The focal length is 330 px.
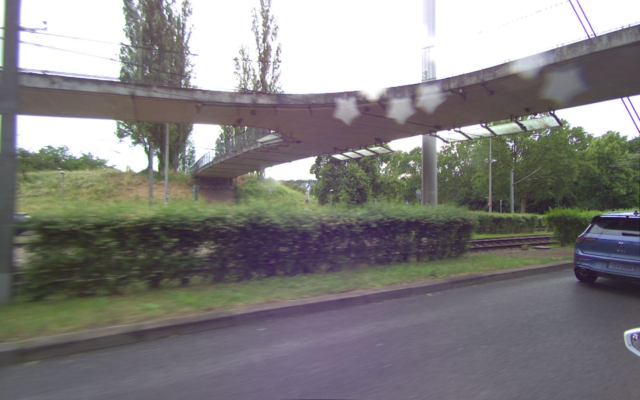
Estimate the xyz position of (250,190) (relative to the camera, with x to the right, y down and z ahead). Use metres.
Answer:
(-9.14, -1.50, 41.41)

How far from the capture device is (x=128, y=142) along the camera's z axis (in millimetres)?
39865

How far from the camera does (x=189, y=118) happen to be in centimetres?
1370

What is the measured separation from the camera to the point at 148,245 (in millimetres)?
5675

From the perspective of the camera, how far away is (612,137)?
174 ft

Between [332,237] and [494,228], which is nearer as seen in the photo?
[332,237]

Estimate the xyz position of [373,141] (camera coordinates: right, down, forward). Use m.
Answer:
(3.03, -3.47, 19.31)

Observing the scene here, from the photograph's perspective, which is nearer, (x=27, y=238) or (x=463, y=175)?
(x=27, y=238)

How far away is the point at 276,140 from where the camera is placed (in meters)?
18.5

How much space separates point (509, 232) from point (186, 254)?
19.6 m

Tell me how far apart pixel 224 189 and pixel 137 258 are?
121 ft

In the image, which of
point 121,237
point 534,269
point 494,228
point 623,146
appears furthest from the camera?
point 623,146

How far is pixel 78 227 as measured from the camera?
4.97 m

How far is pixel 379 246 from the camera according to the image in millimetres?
8073

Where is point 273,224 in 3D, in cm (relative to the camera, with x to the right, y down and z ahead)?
(-98, 43, 653)

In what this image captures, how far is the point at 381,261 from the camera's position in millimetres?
8346

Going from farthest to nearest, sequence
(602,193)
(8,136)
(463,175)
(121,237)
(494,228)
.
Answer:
(463,175) > (602,193) > (494,228) > (121,237) > (8,136)

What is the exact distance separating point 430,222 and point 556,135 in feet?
151

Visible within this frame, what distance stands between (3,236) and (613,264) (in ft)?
30.3

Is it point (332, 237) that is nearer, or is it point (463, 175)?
point (332, 237)

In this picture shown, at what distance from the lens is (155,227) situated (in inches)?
216

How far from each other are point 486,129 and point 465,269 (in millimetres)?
10362

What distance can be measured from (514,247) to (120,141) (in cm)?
4361
